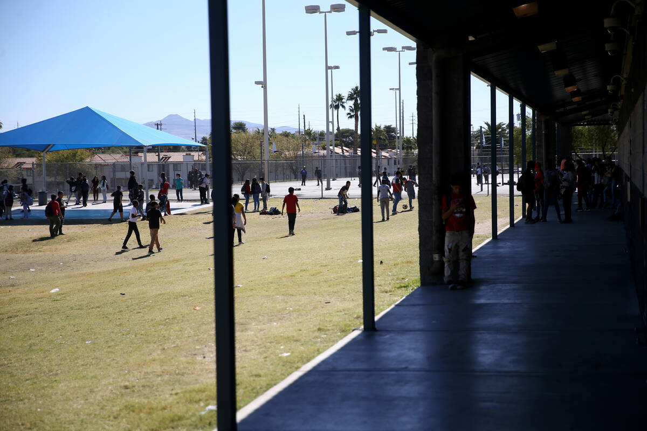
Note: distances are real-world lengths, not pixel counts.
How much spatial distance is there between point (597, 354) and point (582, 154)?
45.5 m

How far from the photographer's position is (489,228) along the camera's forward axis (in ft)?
64.6

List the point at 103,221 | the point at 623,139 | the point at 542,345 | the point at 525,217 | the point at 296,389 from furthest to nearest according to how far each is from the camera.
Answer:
the point at 103,221 > the point at 525,217 > the point at 623,139 > the point at 542,345 > the point at 296,389

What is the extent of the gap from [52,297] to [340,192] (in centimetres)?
1706

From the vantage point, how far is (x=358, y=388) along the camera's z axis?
5.29 m

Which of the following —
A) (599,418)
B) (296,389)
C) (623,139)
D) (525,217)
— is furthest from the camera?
(525,217)

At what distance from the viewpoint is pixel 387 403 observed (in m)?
4.91

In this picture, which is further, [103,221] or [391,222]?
[103,221]

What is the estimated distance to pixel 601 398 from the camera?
15.8 feet

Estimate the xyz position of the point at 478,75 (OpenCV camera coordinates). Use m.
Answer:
(3.21, -2.90, 13.40)

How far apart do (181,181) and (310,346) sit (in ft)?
103

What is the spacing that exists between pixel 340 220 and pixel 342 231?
4.53m

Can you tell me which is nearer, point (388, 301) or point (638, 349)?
point (638, 349)

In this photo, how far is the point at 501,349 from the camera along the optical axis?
6.31 m

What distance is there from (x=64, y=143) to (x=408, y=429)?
32024mm

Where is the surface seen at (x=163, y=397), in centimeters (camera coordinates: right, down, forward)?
(-158, 180, 639)

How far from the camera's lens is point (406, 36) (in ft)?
30.6

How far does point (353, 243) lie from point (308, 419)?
14263 millimetres

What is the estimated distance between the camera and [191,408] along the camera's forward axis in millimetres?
5969

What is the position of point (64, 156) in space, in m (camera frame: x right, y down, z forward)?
(-28.18, -6.44, 70.62)

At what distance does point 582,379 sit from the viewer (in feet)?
17.4

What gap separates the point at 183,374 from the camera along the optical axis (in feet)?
23.8

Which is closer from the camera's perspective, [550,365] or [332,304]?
[550,365]
